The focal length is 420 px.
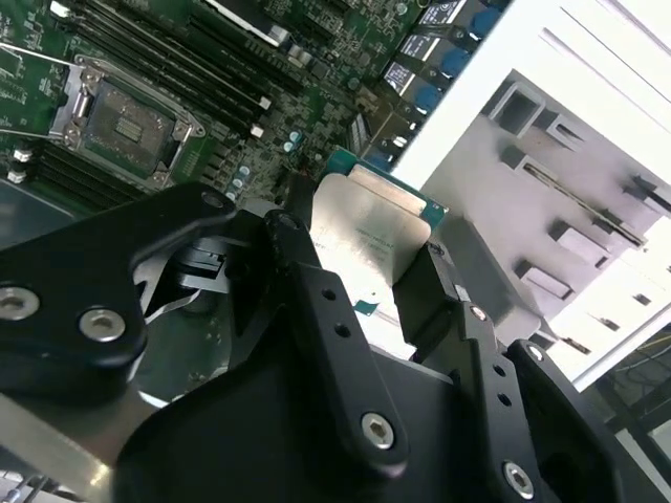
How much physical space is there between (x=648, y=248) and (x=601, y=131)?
138 millimetres

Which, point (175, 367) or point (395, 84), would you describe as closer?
point (395, 84)

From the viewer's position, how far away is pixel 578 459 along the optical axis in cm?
8.9

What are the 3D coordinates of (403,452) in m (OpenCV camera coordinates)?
(0.010, 0.030, 0.061)

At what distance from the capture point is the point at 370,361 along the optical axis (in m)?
0.075

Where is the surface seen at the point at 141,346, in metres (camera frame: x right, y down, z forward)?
(-0.029, 0.015, 0.062)

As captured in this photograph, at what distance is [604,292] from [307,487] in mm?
456

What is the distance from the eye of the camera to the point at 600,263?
0.381 meters

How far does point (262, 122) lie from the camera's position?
0.999 ft

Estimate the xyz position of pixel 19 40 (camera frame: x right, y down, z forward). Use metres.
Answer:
(-0.226, -0.150, 0.295)

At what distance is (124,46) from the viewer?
294 mm

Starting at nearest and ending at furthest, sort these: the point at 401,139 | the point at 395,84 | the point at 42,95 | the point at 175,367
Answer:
the point at 401,139
the point at 395,84
the point at 175,367
the point at 42,95

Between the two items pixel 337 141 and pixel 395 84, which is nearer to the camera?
pixel 395 84

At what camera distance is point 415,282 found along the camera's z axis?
0.140 metres

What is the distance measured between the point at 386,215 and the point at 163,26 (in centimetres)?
25.1

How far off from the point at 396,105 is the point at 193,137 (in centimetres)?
18.3

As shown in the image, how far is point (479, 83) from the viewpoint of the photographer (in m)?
0.166

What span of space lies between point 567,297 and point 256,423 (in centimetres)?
41.0

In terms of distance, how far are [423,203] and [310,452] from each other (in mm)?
95

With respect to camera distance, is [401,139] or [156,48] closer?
[401,139]

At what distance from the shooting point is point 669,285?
414 mm

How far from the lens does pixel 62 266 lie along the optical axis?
0.219 ft

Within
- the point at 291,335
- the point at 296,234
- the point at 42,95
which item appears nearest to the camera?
the point at 291,335
